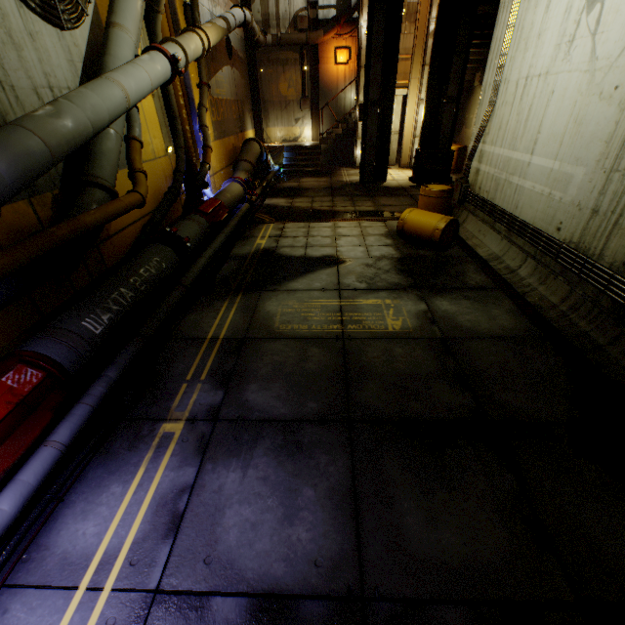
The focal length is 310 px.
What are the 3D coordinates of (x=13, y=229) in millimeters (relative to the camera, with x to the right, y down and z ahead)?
(-4063, -1133, 4242)

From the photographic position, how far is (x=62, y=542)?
2.57 metres

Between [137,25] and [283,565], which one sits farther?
[137,25]

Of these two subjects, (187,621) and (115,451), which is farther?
(115,451)

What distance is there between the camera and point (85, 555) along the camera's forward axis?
2.49m

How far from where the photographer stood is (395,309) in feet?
17.6

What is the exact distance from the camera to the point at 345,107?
59.6ft

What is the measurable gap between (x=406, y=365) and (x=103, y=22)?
837 cm

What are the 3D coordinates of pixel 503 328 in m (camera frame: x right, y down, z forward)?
(2.94, 0.25, 4.82)

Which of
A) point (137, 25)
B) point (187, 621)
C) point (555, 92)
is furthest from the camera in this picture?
point (137, 25)

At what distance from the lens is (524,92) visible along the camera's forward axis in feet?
20.1

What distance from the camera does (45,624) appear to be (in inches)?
84.8

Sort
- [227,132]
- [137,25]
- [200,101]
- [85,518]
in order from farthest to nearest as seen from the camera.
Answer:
[227,132], [200,101], [137,25], [85,518]

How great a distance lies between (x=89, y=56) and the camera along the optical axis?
5.63 m

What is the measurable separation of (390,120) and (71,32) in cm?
1120

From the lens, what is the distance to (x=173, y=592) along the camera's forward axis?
2295mm

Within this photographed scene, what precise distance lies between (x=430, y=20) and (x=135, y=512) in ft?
65.3

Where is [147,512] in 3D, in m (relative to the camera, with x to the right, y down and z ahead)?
(-1.44, 1.75, 2.74)

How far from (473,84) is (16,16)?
1785 centimetres

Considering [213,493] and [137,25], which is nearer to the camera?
[213,493]

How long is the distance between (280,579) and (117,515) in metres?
1.54

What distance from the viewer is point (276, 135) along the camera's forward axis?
1903 cm

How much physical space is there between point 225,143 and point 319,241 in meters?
8.32
